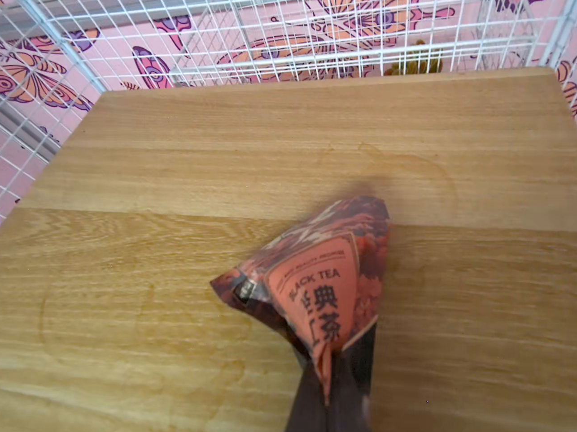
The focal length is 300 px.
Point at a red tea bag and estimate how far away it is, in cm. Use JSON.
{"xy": [307, 286], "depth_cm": 8.9}
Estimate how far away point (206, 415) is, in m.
0.098
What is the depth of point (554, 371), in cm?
9.0
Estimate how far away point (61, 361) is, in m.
0.117
